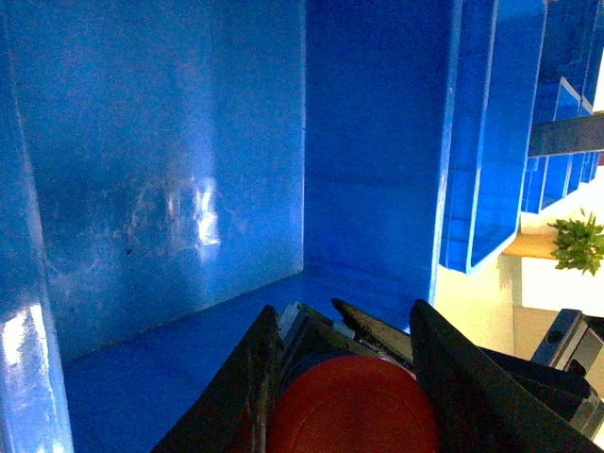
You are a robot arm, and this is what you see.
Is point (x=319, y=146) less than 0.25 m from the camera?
No
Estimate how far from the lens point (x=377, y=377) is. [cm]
7.5 cm
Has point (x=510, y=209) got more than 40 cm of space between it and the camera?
Yes
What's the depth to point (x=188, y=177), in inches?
13.4 in
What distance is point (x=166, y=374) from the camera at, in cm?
28.1 cm
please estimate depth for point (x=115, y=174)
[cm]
28.8 cm
